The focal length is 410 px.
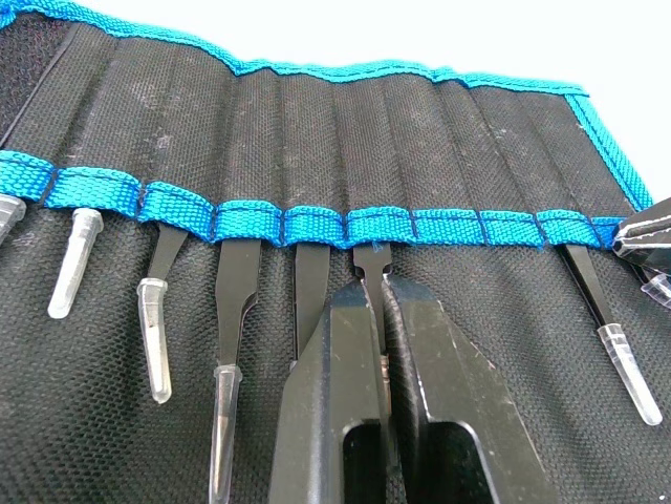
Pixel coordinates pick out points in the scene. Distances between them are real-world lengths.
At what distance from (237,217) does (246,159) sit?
0.024 metres

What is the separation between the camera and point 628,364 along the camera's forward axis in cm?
10.2

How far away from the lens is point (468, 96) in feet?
0.541

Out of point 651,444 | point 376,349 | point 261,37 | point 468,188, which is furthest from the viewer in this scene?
point 261,37

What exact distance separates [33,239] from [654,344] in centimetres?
15.7

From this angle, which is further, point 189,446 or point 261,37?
point 261,37

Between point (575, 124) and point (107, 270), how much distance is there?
0.565 ft

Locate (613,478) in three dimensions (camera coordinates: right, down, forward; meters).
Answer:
(0.061, 0.049, 0.089)

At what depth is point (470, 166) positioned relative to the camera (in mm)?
138

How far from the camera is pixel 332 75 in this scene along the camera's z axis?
0.529 feet

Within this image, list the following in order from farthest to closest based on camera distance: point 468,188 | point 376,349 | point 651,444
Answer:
point 468,188 > point 651,444 > point 376,349

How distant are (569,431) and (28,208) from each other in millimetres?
137

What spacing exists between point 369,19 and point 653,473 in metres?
0.200

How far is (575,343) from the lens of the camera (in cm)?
10.6

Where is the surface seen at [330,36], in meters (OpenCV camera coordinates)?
(-0.002, -0.094, 0.178)

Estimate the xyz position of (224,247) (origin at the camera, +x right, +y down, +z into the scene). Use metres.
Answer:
(-0.028, -0.001, 0.104)

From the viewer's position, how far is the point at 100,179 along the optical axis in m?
0.105

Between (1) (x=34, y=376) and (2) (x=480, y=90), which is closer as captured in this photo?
(1) (x=34, y=376)

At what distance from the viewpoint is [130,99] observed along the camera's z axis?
0.127 metres

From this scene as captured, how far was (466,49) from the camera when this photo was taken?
0.195m

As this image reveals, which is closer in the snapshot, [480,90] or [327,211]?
[327,211]

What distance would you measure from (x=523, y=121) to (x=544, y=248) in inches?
2.57

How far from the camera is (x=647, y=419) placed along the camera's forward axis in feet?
0.316
